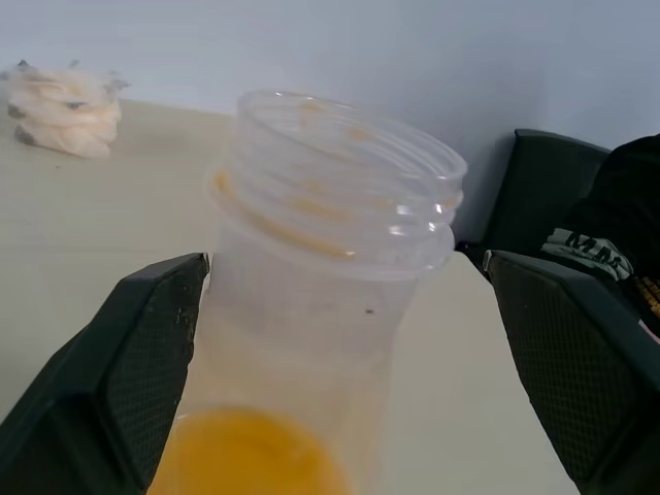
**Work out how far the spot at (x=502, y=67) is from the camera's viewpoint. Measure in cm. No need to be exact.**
80 centimetres.

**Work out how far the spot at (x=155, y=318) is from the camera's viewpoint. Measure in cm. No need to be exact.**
7 centimetres.

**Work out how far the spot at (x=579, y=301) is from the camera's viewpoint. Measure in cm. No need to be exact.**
7 centimetres.

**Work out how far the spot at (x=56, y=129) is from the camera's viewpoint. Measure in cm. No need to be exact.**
41 centimetres.

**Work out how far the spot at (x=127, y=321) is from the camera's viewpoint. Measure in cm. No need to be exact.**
6 centimetres.

